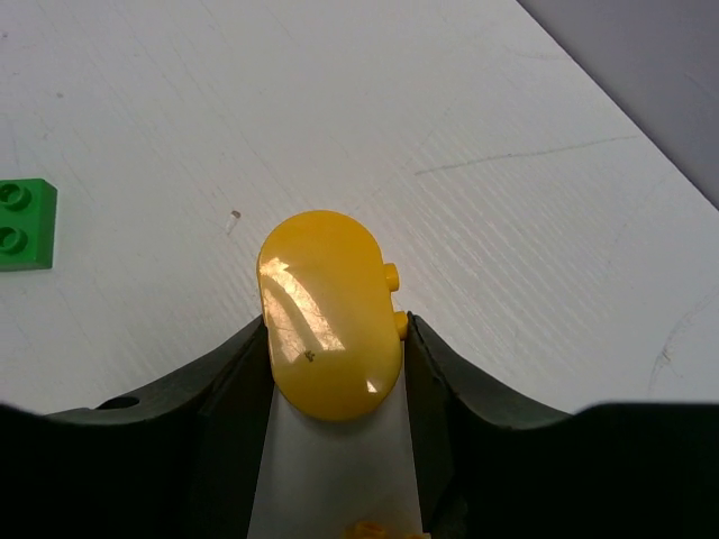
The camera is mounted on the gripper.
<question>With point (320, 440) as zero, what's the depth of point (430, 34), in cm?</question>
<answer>Roughly 4.5 centimeters.</answer>
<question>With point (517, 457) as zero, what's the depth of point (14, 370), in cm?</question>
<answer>Roughly 9.8 centimeters.</answer>
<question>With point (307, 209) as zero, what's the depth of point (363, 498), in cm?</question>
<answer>Roughly -2.3 centimeters.</answer>
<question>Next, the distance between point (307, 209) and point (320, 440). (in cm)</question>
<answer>Roughly 8.5 centimeters.</answer>
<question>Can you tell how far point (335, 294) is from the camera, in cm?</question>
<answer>Roughly 12.8 centimeters.</answer>
